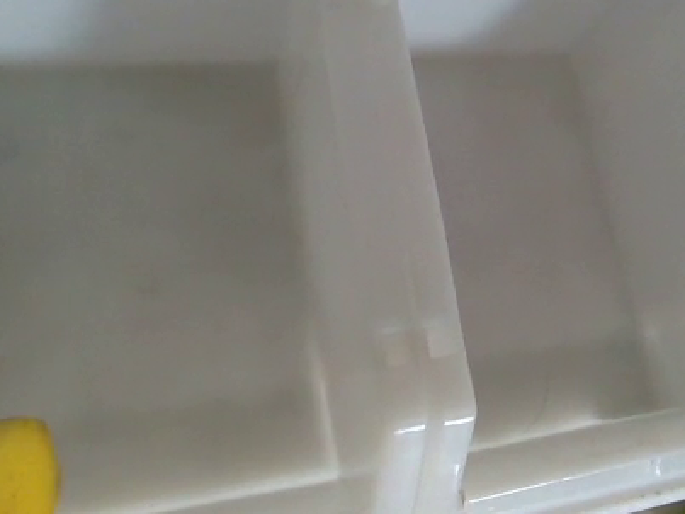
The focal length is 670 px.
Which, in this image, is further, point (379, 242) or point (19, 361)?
point (19, 361)

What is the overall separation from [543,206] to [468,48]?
0.067 meters

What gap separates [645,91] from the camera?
229 mm

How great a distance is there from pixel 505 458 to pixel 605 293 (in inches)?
3.46

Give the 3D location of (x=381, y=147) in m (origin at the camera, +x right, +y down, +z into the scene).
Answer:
(0.010, -0.027, 0.161)

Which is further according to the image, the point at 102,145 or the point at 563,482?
the point at 102,145

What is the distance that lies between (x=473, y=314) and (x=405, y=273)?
0.089 m

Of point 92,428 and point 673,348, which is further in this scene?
point 673,348

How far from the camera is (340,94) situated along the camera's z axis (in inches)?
6.42

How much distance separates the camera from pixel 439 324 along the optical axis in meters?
0.152

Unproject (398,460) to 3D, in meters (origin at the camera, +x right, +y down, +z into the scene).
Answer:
(0.013, 0.046, 0.154)

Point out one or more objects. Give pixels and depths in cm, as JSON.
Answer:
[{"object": "white containers", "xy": [429, 378], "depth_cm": 14.9}]

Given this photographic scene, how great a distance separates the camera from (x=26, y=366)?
0.207 m

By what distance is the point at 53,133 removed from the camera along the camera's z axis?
0.733 feet

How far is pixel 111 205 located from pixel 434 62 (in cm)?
13.0

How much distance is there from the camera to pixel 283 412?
8.52 inches

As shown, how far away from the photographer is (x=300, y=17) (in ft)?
0.638

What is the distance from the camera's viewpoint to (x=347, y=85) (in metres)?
0.163
